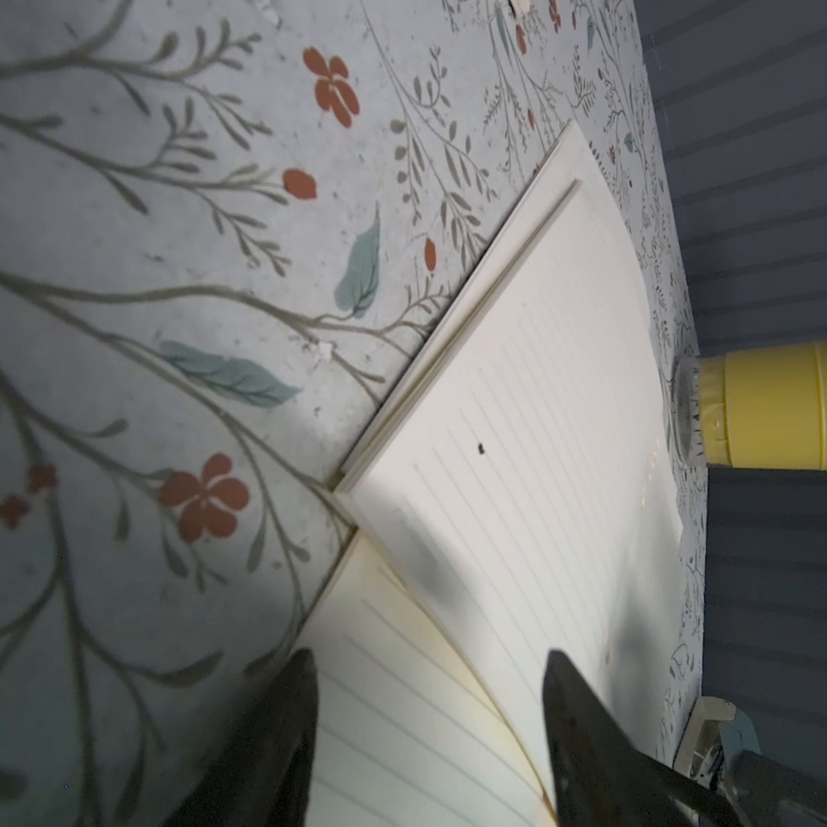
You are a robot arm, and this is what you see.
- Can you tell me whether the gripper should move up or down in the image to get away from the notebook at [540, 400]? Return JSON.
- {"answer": "down"}
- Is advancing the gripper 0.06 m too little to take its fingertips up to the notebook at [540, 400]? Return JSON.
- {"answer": true}
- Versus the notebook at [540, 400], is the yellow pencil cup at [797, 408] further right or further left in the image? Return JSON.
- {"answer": "right"}
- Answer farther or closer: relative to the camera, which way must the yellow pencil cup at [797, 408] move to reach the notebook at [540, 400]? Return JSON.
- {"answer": "closer"}
